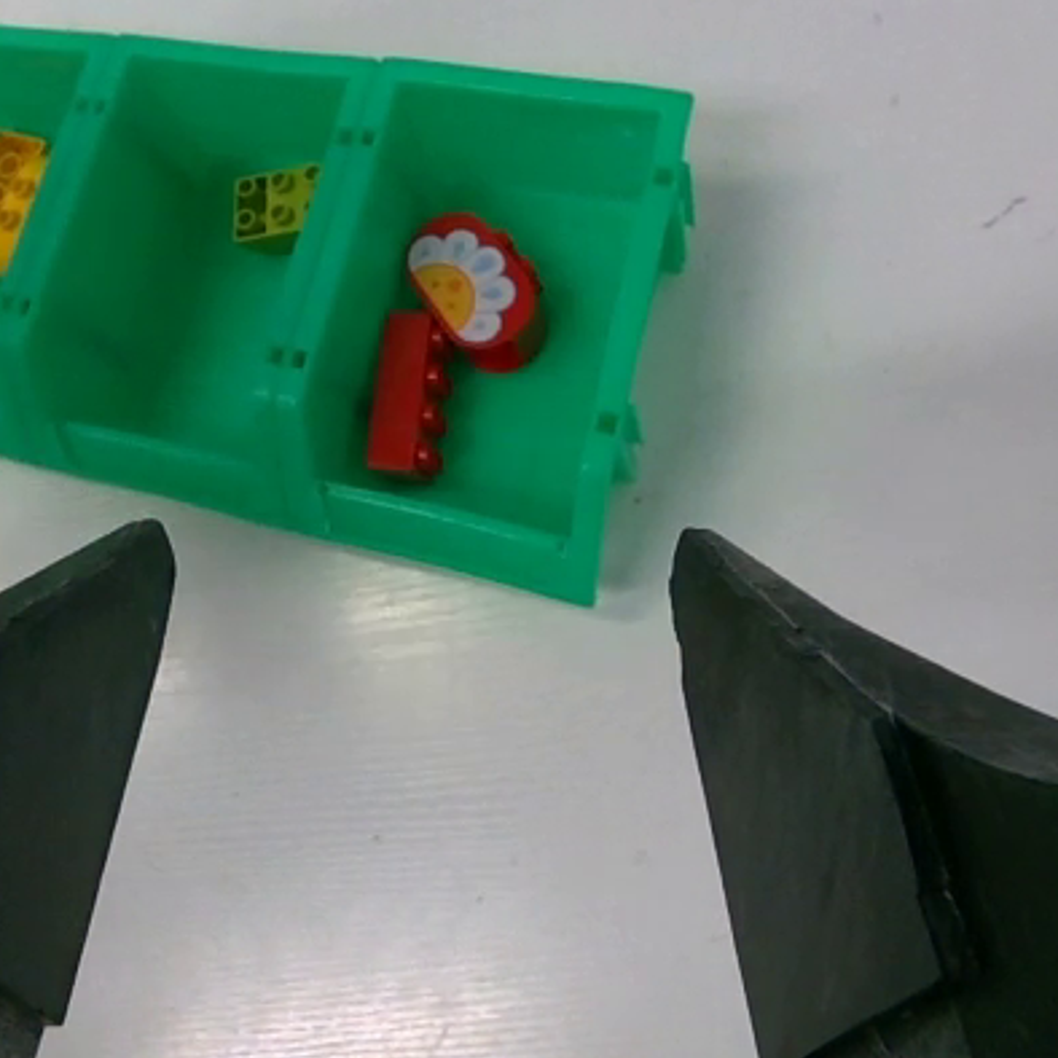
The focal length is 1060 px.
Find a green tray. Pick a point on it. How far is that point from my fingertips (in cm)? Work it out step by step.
Where the fingertips would meet: at (417, 553), depth ≈ 14.9 cm
Green tray: at (159, 358), depth ≈ 47.6 cm
Ahead = object depth - fingertip depth = 47.6 - 14.9 = 32.7 cm
Right of the fingertips ≈ -12.8 cm
Down from the fingertips ≈ -4.7 cm
Straight-line distance = √(ahead² + right² + down²) = √(32.7² + (-12.8)² + (-4.7)²) = 35.4 cm
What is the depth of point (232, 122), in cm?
45.1
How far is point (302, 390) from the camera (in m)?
0.369
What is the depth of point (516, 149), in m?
0.408
